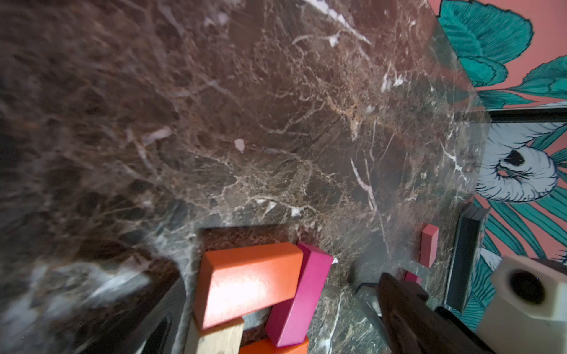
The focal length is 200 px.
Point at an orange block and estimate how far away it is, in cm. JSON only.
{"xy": [249, 278], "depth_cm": 10.4}
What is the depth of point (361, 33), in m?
0.15
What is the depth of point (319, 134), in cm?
14.1
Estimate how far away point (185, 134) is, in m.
0.09
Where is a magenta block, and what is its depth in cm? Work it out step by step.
Location: (430, 234)
Opposite edges: (426, 266), (431, 224)
Span in pixels = √((431 - 426)² + (266 - 224)²) = 42 px
Actual span ≈ 6.6 cm
Depth = focal length · actual span / span in pixels = 200 · 6.6 / 42 = 31.4 cm
